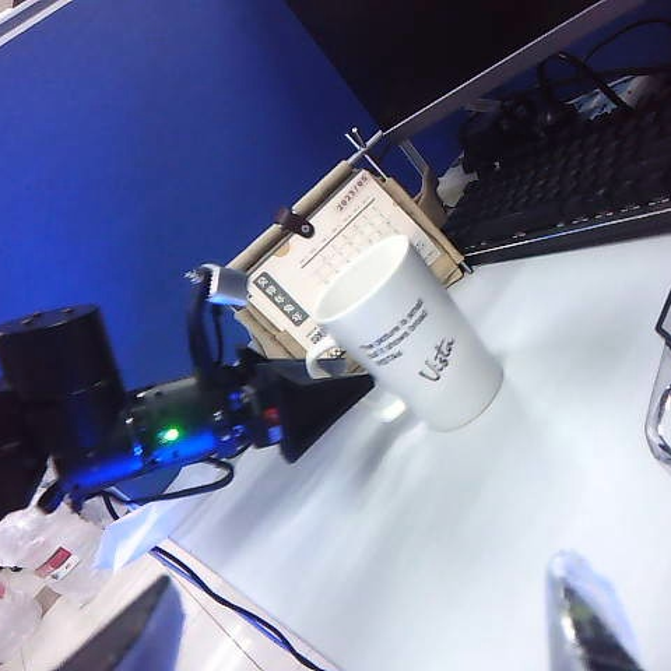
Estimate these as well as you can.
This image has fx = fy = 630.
Is the white ceramic cup inside 20 cm of the manipulator's finger tips? (Y/N)
=> N.
